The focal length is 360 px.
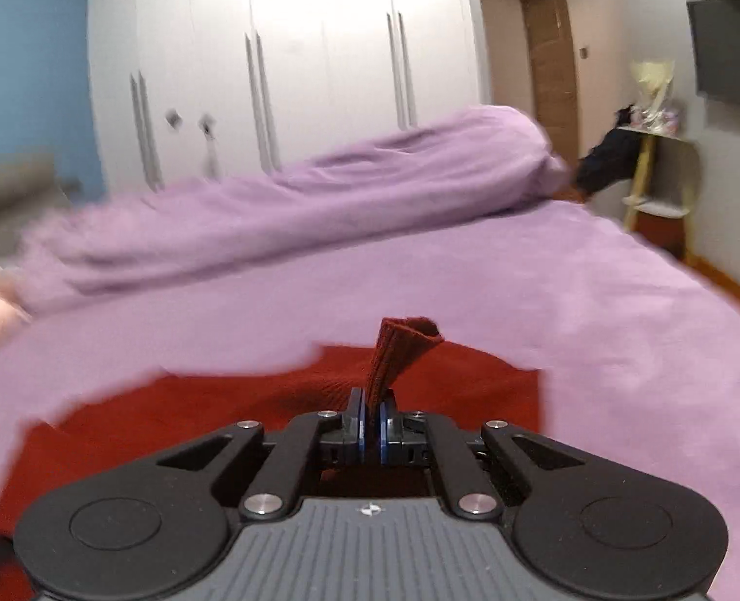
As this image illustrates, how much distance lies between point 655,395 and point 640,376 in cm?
2.6

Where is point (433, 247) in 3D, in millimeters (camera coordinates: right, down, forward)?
(100, -84, 568)

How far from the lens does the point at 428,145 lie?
77.2 cm

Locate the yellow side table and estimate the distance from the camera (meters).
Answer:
[659,176], 1.523 meters

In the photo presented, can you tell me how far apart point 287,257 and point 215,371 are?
31.2cm

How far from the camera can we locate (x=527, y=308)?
0.363m

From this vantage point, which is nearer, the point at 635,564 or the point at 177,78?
the point at 635,564

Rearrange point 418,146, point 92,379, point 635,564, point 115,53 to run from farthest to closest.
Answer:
point 115,53 > point 418,146 > point 92,379 > point 635,564

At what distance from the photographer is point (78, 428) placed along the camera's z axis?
26.3cm

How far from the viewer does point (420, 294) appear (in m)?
0.441

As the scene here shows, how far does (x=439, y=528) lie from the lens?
0.050 m

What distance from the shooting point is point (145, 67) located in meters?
1.609

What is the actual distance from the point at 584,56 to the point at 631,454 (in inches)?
121.60

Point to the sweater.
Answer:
[396,357]

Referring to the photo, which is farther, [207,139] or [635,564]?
[207,139]

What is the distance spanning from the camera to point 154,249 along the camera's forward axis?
0.648m

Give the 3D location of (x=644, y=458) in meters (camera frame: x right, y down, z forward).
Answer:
(0.187, 0.105, 0.177)

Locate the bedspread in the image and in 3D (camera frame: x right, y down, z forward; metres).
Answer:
(585, 298), at (0.245, -0.004, 0.362)

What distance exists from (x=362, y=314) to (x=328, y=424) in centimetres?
32.0

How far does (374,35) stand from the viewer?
1633 mm
